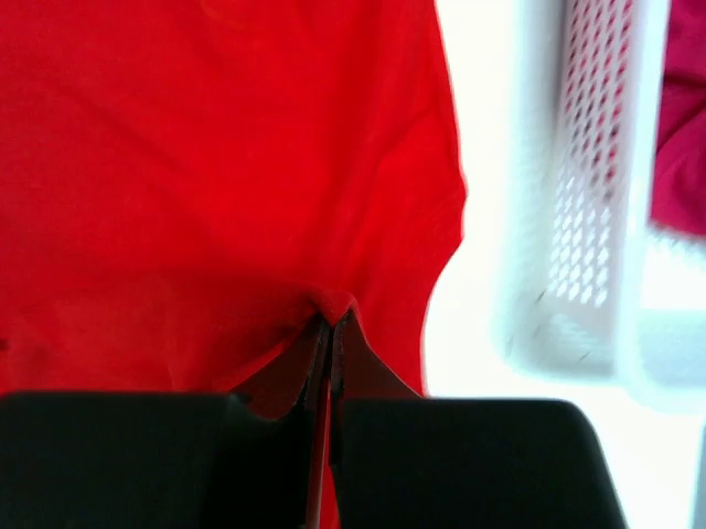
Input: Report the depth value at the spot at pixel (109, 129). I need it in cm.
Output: 22.5 cm.
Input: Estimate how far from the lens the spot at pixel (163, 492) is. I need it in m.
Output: 0.029 m.
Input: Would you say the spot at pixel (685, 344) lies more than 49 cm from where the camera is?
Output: No.
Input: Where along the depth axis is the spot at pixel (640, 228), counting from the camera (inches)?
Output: 7.5 in.
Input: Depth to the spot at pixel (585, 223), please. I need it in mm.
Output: 240 mm.
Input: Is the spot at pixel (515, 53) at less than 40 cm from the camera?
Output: Yes.
